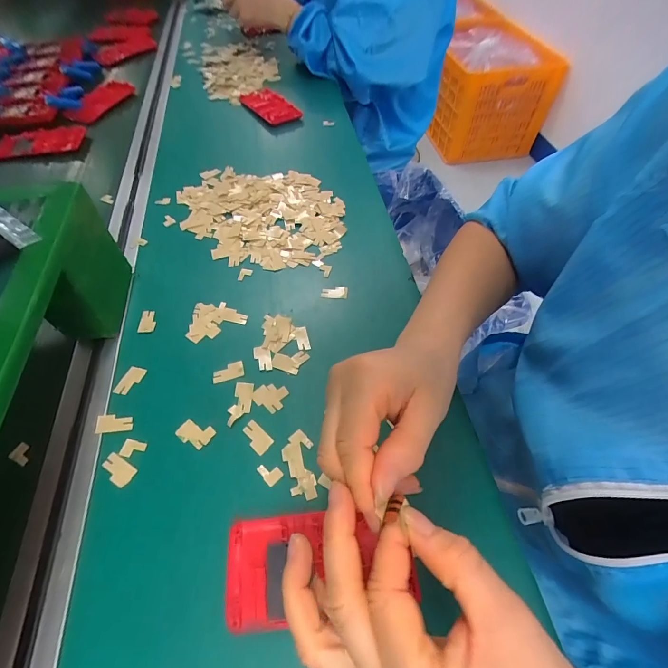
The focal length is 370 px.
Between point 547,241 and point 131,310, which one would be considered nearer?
point 547,241

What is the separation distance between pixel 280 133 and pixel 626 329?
1.794ft

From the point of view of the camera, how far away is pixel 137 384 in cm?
32.5

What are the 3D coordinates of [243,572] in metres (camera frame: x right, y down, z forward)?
(-0.059, 0.157, 0.240)

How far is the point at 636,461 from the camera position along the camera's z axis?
0.187 m

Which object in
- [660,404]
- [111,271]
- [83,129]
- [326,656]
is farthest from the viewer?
[83,129]

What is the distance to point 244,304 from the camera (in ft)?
1.241

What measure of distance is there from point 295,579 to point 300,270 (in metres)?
0.303

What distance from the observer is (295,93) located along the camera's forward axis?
2.398 ft

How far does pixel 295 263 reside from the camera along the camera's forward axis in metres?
0.415

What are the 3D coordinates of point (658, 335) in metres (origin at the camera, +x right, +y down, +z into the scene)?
(0.176, 0.001, 0.199)

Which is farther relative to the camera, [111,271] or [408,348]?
[111,271]

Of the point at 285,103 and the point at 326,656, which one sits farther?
the point at 285,103

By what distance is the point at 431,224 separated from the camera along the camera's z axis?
785 millimetres

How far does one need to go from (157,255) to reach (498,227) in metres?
0.356

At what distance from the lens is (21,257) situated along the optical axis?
0.851 feet

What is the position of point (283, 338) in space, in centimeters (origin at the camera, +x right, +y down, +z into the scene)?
(-4.9, 0.5, 35.4)

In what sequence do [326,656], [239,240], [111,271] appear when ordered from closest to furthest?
[326,656], [111,271], [239,240]

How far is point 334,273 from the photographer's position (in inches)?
16.00

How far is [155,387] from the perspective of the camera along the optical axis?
32.4 centimetres

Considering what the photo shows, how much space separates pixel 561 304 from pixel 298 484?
23.3cm

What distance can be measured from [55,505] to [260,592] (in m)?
0.165

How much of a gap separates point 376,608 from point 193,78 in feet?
2.752
